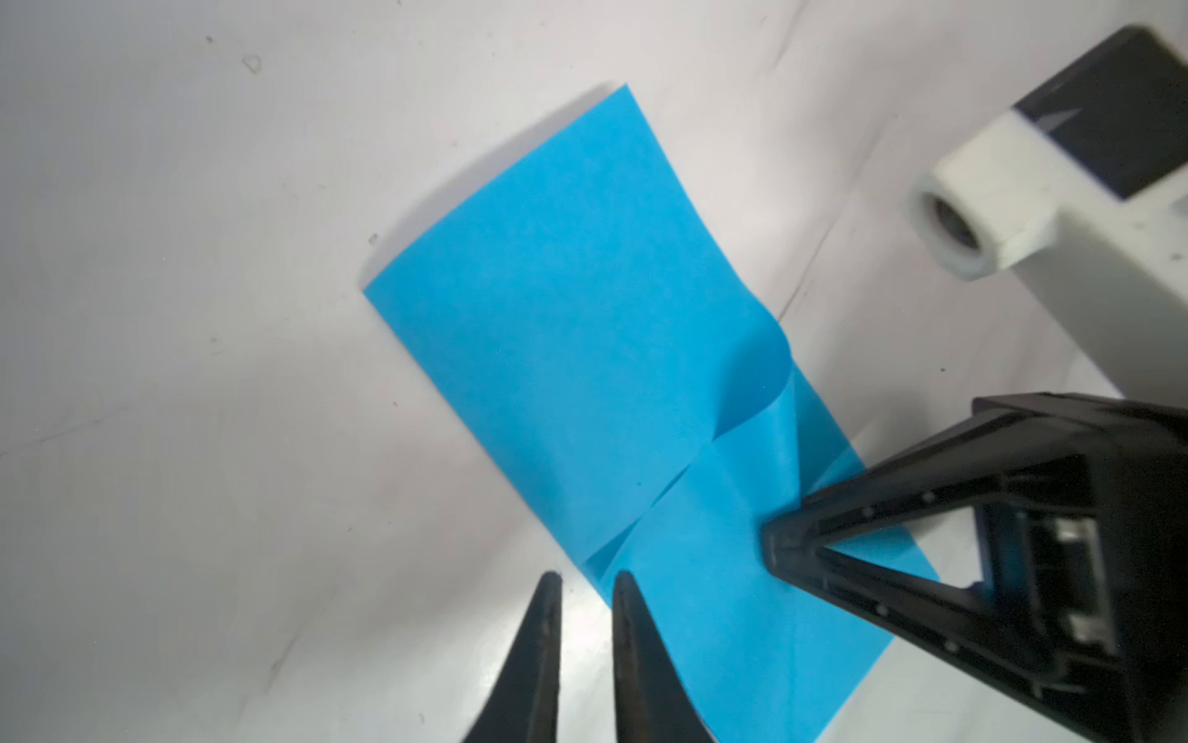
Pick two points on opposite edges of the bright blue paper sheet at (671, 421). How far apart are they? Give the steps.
Actual size: about 19.9 cm
Opposite edges: (489, 183), (865, 673)
Size in pixels = sqrt((865 - 489)^2 + (673 - 183)^2) = 618 px
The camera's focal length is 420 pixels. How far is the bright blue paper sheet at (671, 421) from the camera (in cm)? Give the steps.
Distance from the camera = focal length * actual size / size in pixels = 420 * 19.9 / 618 = 13.5 cm
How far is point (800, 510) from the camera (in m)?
0.131
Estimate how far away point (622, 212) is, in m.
0.132
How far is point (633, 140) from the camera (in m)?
0.133
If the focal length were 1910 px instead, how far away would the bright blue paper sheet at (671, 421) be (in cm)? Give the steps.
Distance from the camera = focal length * actual size / size in pixels = 1910 * 19.9 / 618 = 61.5 cm
